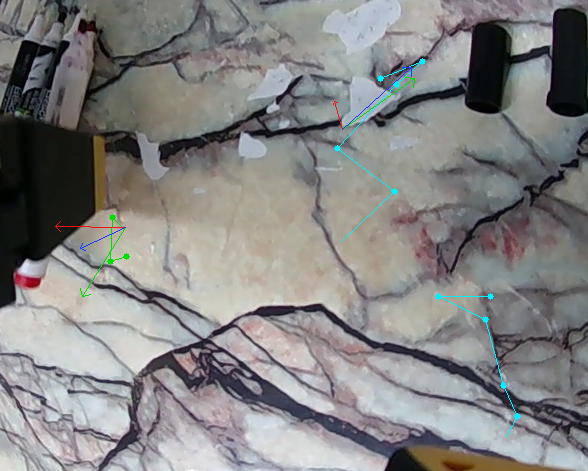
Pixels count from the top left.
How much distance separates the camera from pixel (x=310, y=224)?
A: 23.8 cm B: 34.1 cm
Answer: A
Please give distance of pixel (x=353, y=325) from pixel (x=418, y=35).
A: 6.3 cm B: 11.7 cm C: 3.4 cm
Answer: B
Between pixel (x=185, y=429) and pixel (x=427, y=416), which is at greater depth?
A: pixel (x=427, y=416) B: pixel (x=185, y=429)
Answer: B
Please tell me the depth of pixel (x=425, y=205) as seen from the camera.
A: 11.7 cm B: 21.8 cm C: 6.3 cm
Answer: B
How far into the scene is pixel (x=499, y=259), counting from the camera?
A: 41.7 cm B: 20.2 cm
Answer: B
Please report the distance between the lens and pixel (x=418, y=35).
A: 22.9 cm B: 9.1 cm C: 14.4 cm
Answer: A
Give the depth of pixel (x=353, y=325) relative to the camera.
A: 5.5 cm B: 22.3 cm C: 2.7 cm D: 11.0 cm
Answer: B
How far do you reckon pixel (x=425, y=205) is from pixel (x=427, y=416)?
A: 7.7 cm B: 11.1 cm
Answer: A
